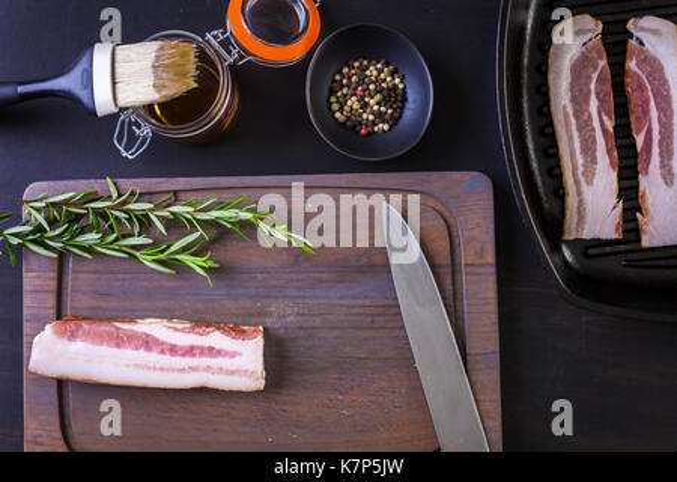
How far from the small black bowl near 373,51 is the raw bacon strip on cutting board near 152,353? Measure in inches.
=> About 8.8 inches.
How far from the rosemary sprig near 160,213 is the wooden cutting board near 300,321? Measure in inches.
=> About 4.1 inches.
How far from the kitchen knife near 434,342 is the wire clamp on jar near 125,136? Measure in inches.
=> About 8.9 inches.
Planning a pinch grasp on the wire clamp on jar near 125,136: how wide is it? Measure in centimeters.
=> About 2.4 centimeters.
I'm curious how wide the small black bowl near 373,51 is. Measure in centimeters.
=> About 8.2 centimeters.
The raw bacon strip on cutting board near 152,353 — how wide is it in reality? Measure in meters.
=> About 0.039 meters.
